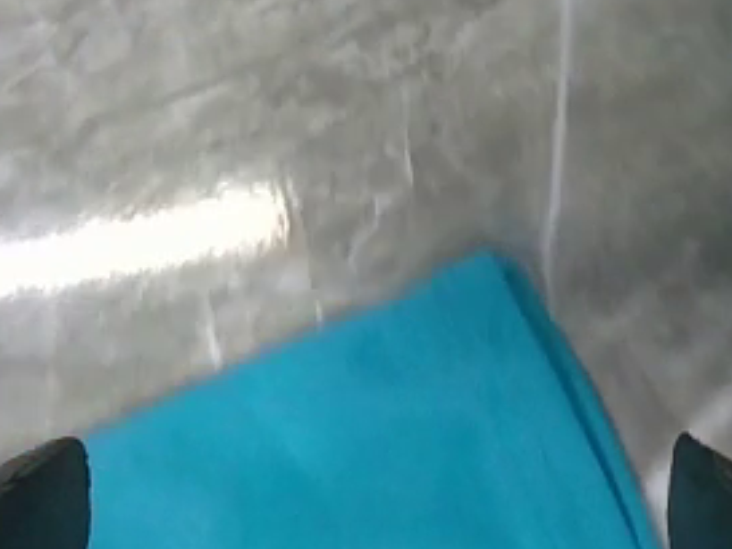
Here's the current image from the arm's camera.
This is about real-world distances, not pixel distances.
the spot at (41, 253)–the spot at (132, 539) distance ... 6.8 cm.
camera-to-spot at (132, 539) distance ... 24.1 cm.
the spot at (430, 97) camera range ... 22.6 cm.
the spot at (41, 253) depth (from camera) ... 23.8 cm.
